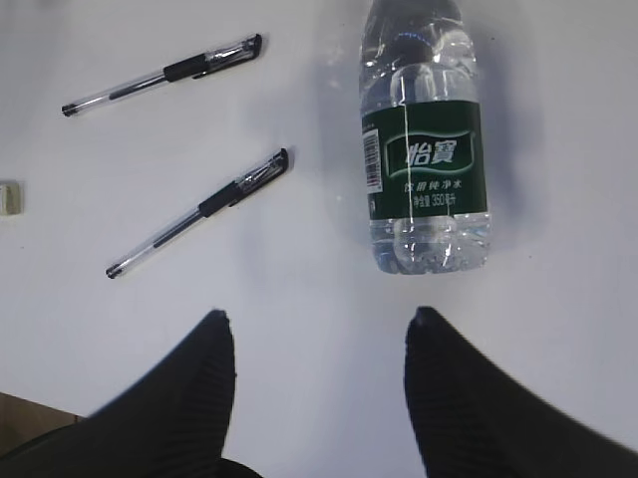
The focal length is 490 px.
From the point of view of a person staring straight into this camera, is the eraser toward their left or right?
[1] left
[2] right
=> 2
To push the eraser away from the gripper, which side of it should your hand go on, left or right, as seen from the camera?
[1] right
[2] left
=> 1
